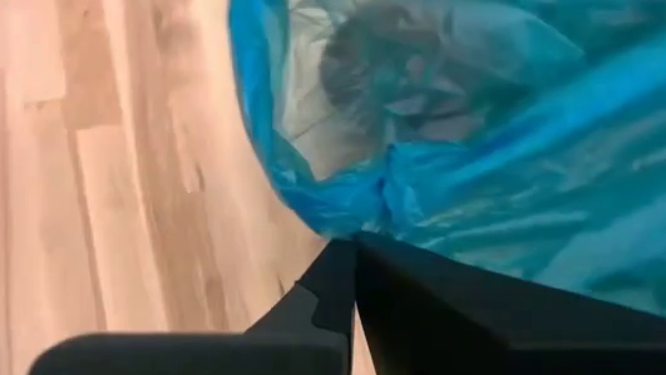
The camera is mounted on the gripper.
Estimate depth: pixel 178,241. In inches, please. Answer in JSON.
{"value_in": 14.2}

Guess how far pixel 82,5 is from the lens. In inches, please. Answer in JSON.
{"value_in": 15.1}

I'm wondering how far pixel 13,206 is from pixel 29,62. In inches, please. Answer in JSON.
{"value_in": 5.5}

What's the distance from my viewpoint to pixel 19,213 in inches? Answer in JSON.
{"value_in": 13.7}

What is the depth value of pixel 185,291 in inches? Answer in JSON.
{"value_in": 14.0}

